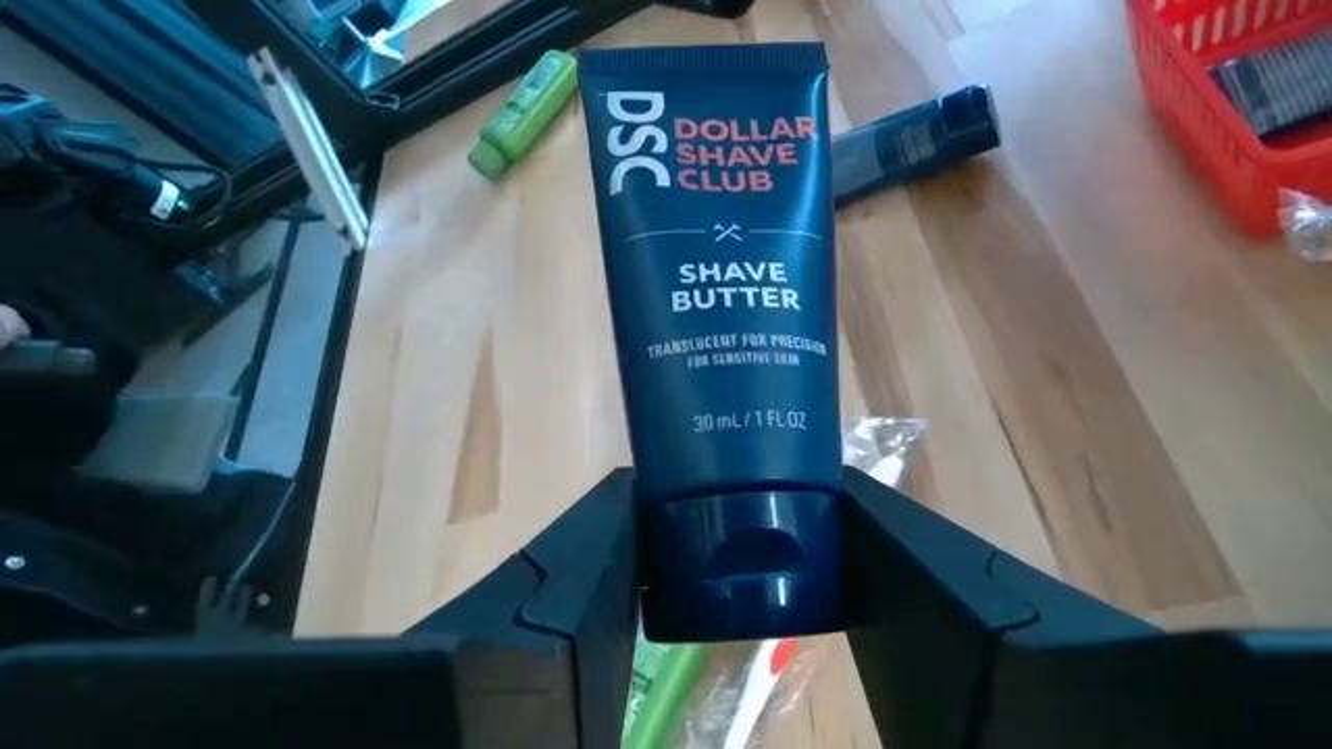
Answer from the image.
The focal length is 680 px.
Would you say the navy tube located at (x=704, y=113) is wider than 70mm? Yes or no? no
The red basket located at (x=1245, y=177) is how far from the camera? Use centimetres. 21.1cm
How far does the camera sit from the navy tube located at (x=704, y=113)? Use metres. 0.097m
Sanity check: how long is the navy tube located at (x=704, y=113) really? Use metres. 0.081m
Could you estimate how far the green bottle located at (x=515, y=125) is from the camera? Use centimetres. 44.4cm
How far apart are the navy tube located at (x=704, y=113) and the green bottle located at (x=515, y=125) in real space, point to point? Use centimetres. 38.6cm
